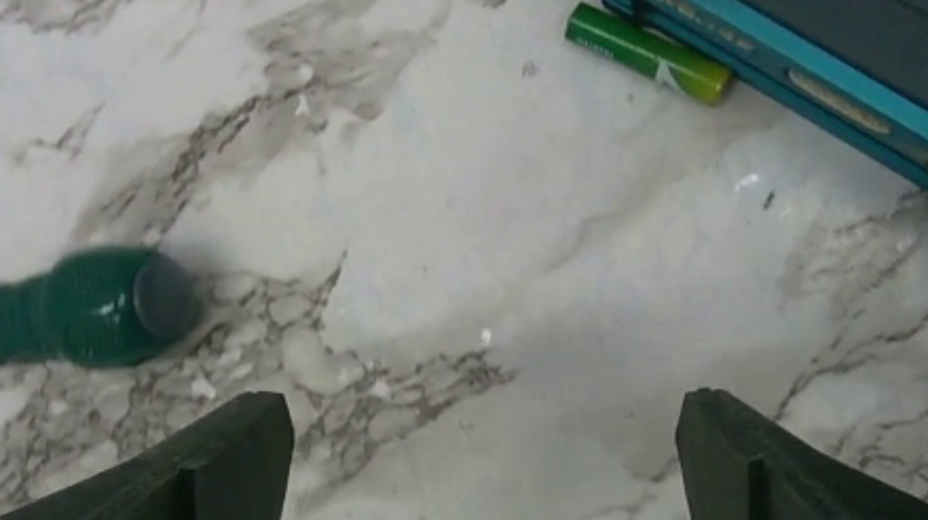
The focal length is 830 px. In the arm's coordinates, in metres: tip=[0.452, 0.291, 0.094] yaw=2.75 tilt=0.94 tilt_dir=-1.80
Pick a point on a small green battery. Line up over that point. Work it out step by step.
Small green battery: at (599, 30)
Where the gripper would land: (556, 390)
Gap right in the image ≈ 0.014 m
Gap up in the image ≈ 0.091 m
Image right, in the arm's axes = (cos(yaw), sin(yaw)) = (cos(2.75), sin(2.75)) = (-0.924, 0.382)
Image up, in the arm's axes = (-sin(yaw), cos(yaw)) = (-0.382, -0.924)
Move = gap right * image right + gap up * image up = 0.014 * (-0.924, 0.382) + 0.091 * (-0.382, -0.924) = (-0.048, -0.079) m
New position = tip + move = (0.452, 0.291) + (-0.048, -0.079) = (0.404, 0.212) m
Distance to move = sqrt((-0.048)^2 + (-0.079)^2) = 0.092 m
Lined up before the move (within 0.02 m)? 0.092 >= 0.02, so no
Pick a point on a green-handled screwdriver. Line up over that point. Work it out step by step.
Green-handled screwdriver: at (110, 305)
Where the gripper would land: (556, 390)
Gap right in the image ≈ -0.109 m
Gap up in the image ≈ 0.023 m
Image right, in the arm's axes = (cos(yaw), sin(yaw)) = (cos(2.75), sin(2.75)) = (-0.924, 0.382)
Image up, in the arm's axes = (-sin(yaw), cos(yaw)) = (-0.382, -0.924)
Move = gap right * image right + gap up * image up = -0.109 * (-0.924, 0.382) + 0.023 * (-0.382, -0.924) = (0.092, -0.063) m
New position = tip + move = (0.452, 0.291) + (0.092, -0.063) = (0.544, 0.228) m
Distance to move = sqrt(0.092^2 + (-0.063)^2) = 0.112 m
Lined up before the move (within 0.02 m)? 0.112 >= 0.02, so no
